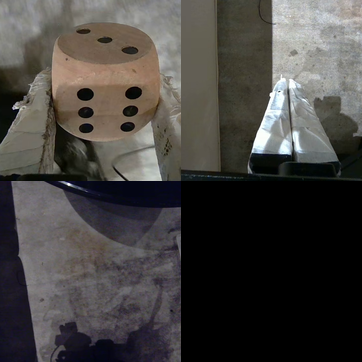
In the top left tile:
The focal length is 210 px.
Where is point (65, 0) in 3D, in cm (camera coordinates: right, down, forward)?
(-5.1, -18.4, 41.7)

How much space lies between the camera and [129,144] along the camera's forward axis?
661 millimetres

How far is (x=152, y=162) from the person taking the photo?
0.714 metres

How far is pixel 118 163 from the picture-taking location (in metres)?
0.721

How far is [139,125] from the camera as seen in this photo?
0.158 meters

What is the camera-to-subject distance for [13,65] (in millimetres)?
506

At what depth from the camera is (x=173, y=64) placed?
19.58 inches

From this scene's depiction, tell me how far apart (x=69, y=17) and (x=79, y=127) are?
338 millimetres

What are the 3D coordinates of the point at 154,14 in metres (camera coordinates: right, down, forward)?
(0.132, -0.158, 0.432)

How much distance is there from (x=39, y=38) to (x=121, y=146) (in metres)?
0.421

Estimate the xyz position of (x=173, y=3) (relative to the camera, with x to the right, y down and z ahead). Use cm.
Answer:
(16.8, -17.6, 41.9)

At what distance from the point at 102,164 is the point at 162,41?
1.526ft

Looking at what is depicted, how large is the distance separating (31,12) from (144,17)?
0.238 metres

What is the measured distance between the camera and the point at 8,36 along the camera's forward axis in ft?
1.519

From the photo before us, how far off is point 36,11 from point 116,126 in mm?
361

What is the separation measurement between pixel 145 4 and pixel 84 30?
11.77 inches

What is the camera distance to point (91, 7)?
16.72 inches

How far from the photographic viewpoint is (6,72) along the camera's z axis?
1.701 ft
